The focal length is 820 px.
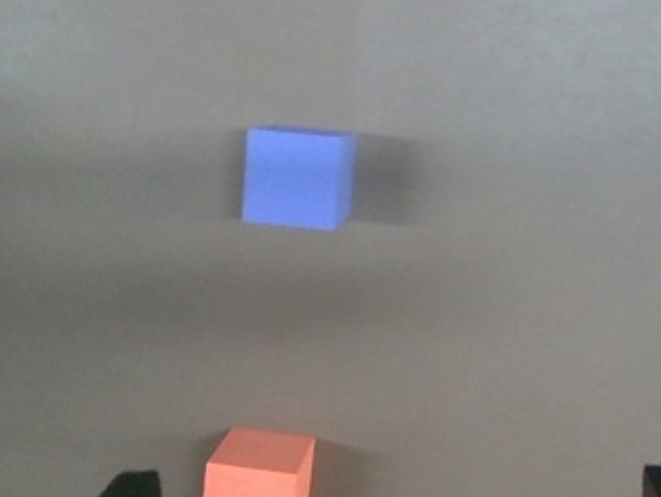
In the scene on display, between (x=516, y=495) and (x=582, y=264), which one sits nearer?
(x=582, y=264)

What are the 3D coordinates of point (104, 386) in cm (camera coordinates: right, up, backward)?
(-16.5, -10.1, -64.6)

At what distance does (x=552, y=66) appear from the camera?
0.536 metres

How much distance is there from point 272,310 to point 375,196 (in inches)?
4.45

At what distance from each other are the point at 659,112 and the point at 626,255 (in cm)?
10.3

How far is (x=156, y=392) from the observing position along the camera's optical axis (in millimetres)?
639

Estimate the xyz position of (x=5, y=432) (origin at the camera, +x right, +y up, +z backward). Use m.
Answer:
(-0.241, -0.137, -0.668)

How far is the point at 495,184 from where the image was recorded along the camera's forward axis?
0.561 meters

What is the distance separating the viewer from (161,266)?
2.027ft

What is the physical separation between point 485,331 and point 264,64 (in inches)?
9.66

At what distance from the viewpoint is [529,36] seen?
53.5 cm

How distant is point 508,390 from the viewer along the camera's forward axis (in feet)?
1.933

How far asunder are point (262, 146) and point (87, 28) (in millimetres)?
170

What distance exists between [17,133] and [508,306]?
0.372 meters

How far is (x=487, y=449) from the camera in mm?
601

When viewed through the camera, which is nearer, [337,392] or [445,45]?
[445,45]

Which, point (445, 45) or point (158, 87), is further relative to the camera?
point (158, 87)

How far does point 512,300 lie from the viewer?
575mm

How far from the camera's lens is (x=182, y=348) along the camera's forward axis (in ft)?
2.061

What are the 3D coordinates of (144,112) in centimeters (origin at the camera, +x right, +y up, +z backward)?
(-13.0, 9.7, -59.7)

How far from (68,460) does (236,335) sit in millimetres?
166
